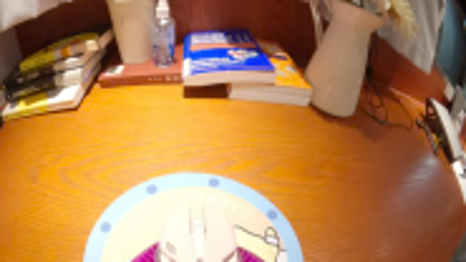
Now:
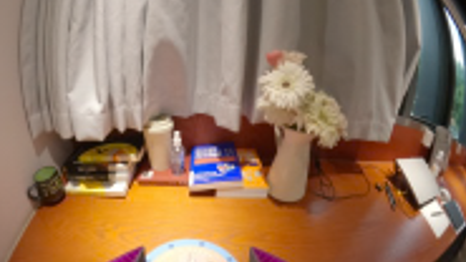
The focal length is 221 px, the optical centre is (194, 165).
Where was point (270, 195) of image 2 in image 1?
[313, 103]
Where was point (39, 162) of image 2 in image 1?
out of view
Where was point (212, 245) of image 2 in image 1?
[235, 185]
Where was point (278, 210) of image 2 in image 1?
[328, 127]
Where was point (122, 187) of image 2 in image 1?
[73, 93]
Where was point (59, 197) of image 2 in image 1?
out of view
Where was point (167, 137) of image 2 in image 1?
[147, 6]
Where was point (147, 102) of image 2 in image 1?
out of view
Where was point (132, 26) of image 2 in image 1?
out of view
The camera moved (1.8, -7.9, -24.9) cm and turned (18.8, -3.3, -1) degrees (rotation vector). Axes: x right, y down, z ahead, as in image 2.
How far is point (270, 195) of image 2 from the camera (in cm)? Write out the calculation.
Match in image 1: (313, 103)
Lens distortion: too large to triangulate
Estimated depth ~ 60.6 cm
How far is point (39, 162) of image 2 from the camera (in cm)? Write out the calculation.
Match in image 1: out of view, so can't triangulate
Estimated depth ~ 57.2 cm
